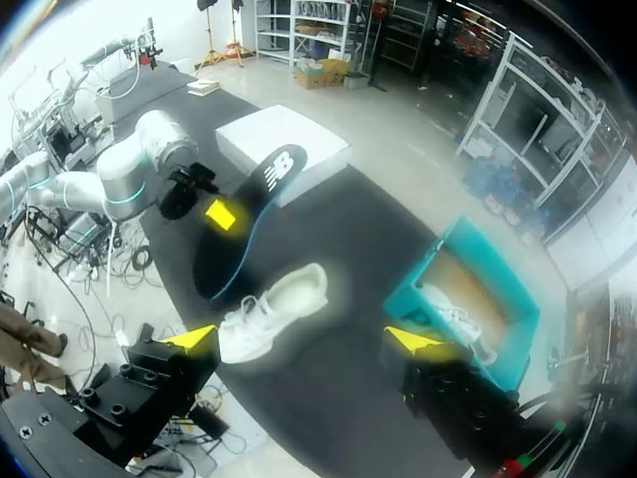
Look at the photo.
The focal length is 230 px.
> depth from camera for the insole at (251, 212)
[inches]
about 11.7 inches
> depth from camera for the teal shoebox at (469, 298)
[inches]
about 21.9 inches
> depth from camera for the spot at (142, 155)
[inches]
about 13.3 inches
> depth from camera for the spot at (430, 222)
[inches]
about 67.6 inches
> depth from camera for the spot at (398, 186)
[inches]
about 73.9 inches
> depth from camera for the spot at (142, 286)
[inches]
about 46.5 inches
